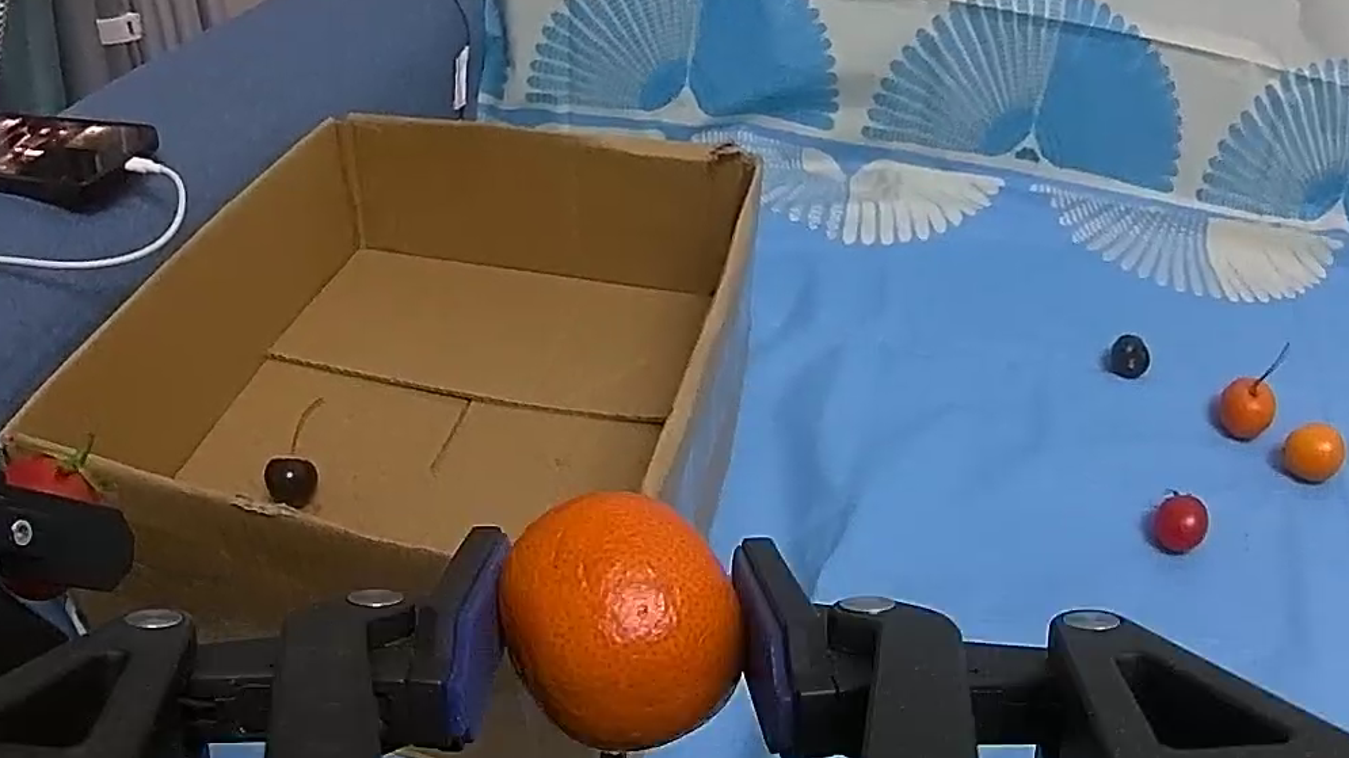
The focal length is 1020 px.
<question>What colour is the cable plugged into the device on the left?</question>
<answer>The cable is white.</answer>
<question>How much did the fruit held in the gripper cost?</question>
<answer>Can't tell from the photo</answer>
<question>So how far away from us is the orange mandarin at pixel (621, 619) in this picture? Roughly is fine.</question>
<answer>114 mm</answer>
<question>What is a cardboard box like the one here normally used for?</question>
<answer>Storing or shipping things</answer>
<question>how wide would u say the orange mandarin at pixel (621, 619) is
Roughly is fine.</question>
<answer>28 mm</answer>
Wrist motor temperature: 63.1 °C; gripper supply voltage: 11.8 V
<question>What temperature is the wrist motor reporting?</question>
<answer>63.1 °C</answer>
